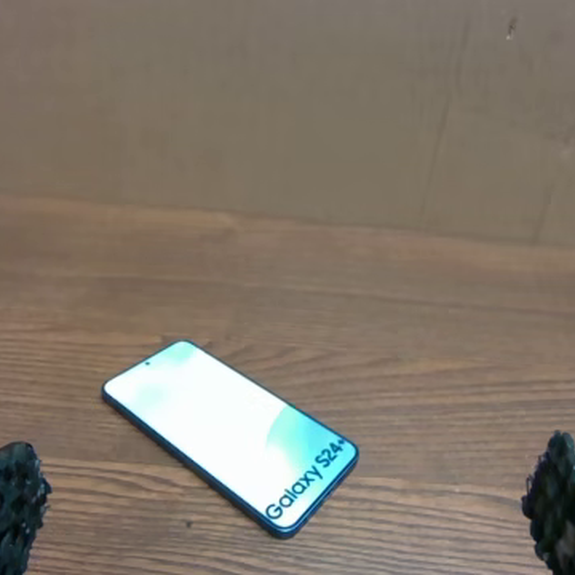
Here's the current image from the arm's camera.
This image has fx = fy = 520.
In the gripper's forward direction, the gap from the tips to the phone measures 16 cm.
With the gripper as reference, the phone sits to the left.
